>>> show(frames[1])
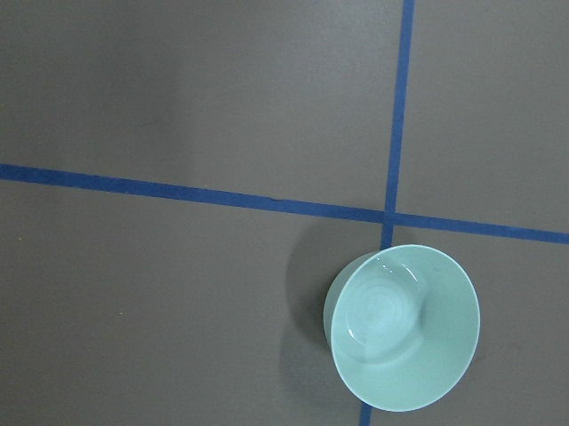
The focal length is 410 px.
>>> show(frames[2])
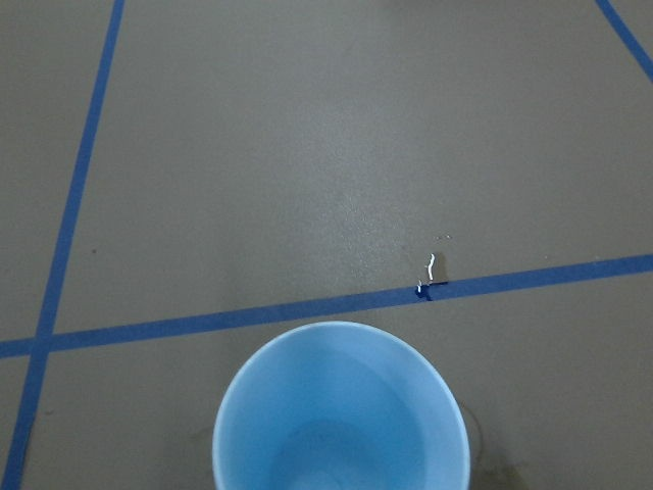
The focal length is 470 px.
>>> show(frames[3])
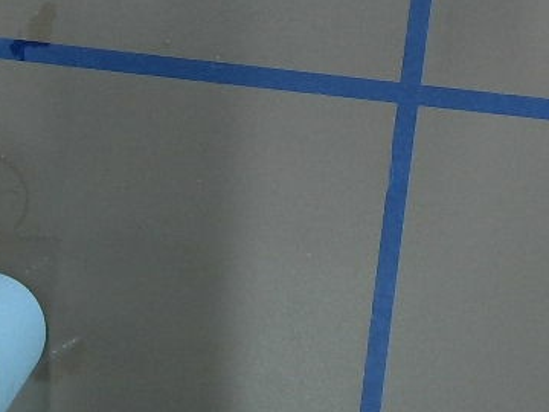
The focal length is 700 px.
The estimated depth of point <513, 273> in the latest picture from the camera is thirteen inches.
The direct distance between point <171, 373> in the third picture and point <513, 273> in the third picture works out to seven inches.
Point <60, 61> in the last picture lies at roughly thirteen inches from the camera.
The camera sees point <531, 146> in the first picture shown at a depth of fourteen inches.
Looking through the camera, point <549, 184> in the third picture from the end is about fifteen inches away.
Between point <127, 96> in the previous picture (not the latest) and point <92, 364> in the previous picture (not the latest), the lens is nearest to point <92, 364> in the previous picture (not the latest).
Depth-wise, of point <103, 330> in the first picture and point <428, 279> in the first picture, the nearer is point <103, 330> in the first picture.
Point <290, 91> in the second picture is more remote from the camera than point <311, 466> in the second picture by five inches.
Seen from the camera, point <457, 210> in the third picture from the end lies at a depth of fourteen inches.
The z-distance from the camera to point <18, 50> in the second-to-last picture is fifteen inches.
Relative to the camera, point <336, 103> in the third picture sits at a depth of thirteen inches.
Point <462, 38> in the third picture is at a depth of thirteen inches.
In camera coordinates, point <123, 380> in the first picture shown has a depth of eleven inches.
